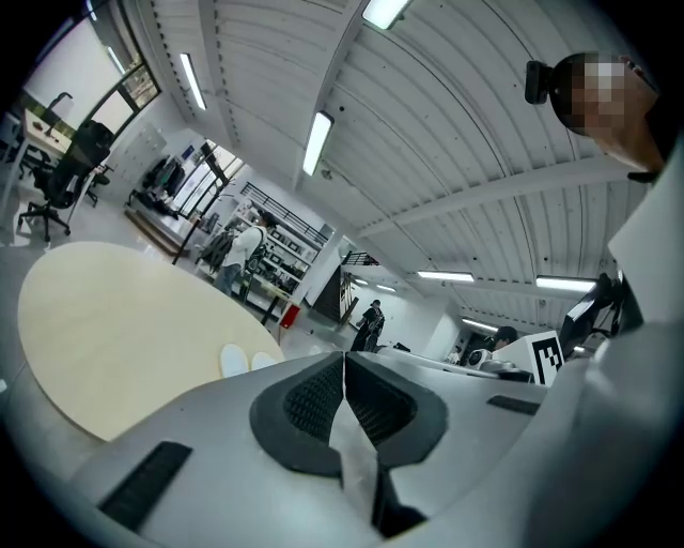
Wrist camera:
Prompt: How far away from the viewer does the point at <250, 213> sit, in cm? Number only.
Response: 322

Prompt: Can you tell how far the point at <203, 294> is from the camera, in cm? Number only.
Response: 73

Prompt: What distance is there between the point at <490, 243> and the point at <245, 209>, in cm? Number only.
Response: 465

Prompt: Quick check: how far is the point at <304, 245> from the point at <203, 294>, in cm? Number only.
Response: 305

